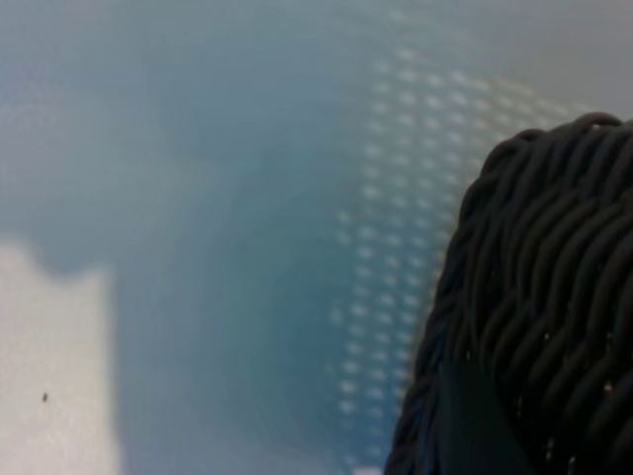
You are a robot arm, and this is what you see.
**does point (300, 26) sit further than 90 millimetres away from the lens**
yes

